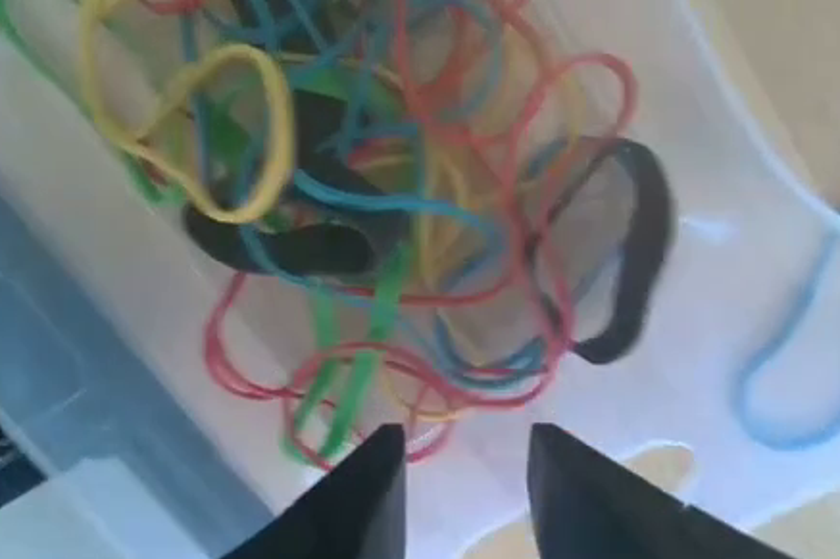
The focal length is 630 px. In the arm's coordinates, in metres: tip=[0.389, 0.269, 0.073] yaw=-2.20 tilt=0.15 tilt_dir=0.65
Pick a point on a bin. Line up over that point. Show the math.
Bin: pixel (787, 250)
Where the gripper would land: (476, 334)
Offset right in the picture: about 0.081 m
Offset up in the picture: about 0.025 m
Picture right, in the arm's axes = (cos(yaw), sin(yaw)) = (cos(-2.20), sin(-2.20)) = (-0.589, -0.808)
Picture up, in the arm's axes = (-sin(yaw), cos(yaw)) = (0.808, -0.589)
Move = offset right * picture right + offset up * picture up = 0.081 * (-0.589, -0.808) + 0.025 * (0.808, -0.589) = (-0.028, -0.080) m
Target = tip + move = (0.389, 0.269) + (-0.028, -0.080) = (0.361, 0.189) m
Distance to move = sqrt((-0.028)^2 + (-0.080)^2) = 0.085 m
Lined up before the move (within 0.02 m)? 0.085 >= 0.02, so no
